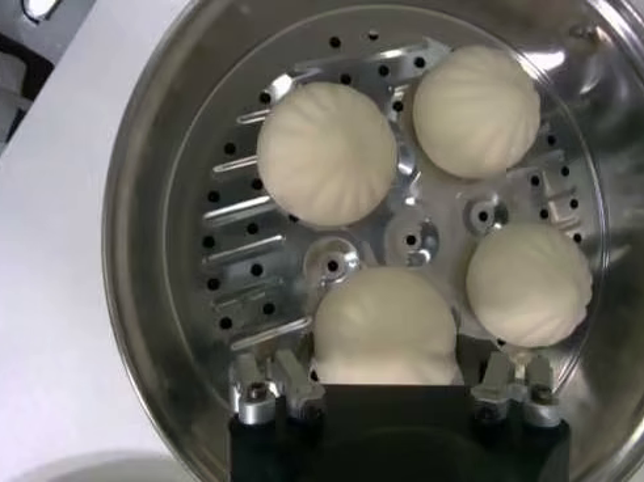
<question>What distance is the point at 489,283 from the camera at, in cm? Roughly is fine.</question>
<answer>24 centimeters.</answer>
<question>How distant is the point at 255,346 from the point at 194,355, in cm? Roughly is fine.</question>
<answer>3 centimeters.</answer>
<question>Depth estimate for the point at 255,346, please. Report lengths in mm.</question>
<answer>246 millimeters.</answer>
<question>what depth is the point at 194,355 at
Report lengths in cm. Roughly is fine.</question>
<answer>23 centimeters.</answer>
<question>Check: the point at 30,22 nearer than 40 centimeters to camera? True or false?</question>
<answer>False.</answer>
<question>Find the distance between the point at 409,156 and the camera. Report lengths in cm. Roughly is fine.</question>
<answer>26 centimeters.</answer>
